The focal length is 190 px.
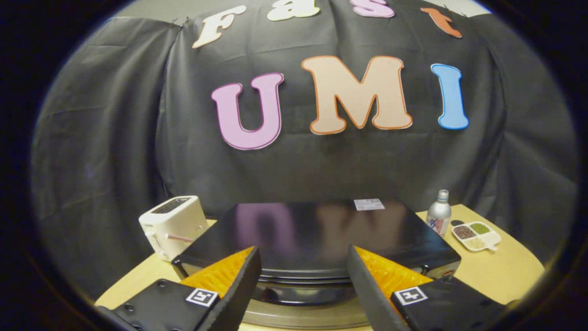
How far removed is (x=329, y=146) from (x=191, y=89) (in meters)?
0.660

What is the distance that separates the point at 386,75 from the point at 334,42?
0.809 feet

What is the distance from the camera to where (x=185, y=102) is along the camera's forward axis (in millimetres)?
693

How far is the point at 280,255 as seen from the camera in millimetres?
193

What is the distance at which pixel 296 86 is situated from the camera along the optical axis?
0.618 m

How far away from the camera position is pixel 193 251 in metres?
0.200

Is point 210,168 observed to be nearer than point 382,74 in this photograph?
No

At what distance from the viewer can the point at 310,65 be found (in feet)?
1.929

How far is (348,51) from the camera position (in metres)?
0.560

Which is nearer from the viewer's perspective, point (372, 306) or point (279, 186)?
point (372, 306)

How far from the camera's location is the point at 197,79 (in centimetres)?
66.6

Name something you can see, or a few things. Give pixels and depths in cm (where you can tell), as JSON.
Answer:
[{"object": "divided dish", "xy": [476, 236]}, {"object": "white slot toaster", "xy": [174, 232], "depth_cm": 36.7}, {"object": "toaster oven", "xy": [316, 237], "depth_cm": 22.4}, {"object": "small bottle", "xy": [438, 212], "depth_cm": 33.1}, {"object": "door handle", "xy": [305, 313], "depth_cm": 22.0}]

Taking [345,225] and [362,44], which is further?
[362,44]

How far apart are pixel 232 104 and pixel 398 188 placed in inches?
29.37

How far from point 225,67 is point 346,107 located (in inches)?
20.64

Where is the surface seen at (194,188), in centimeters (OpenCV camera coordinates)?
(-45.7, 11.0, 76.9)

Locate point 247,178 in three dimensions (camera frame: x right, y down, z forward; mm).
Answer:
(-182, 56, 722)

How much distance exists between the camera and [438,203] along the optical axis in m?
0.341
